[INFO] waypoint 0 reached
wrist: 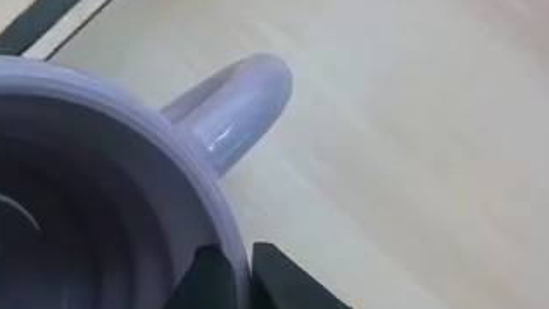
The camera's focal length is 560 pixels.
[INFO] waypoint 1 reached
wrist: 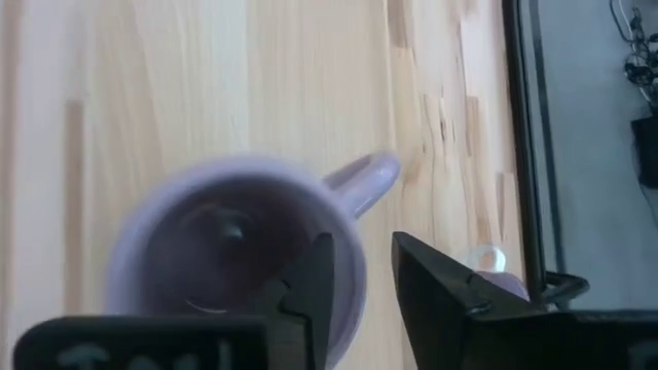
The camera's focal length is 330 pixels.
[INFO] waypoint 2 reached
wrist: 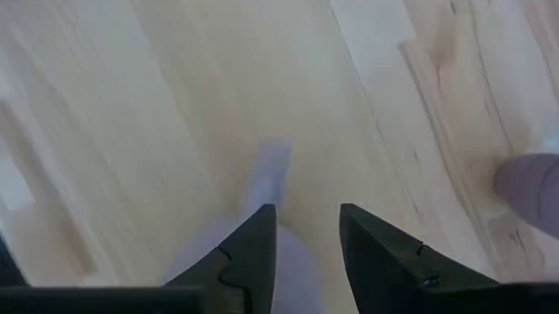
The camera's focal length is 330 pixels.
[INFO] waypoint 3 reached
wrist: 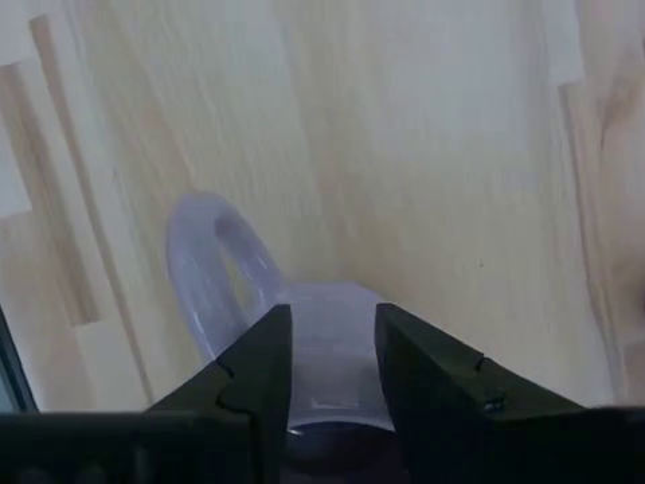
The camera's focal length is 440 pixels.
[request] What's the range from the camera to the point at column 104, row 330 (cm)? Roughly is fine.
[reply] 35
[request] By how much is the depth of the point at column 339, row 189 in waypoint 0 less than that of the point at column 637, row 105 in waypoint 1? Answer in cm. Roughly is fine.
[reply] 199
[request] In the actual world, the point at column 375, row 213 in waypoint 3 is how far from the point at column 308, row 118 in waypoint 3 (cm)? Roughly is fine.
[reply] 5
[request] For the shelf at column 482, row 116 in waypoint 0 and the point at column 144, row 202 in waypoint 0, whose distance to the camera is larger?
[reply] shelf at column 482, row 116 in waypoint 0
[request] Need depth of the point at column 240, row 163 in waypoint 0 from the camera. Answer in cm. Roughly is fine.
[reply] 37
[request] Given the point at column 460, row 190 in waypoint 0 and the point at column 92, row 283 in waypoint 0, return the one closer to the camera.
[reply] point at column 92, row 283 in waypoint 0
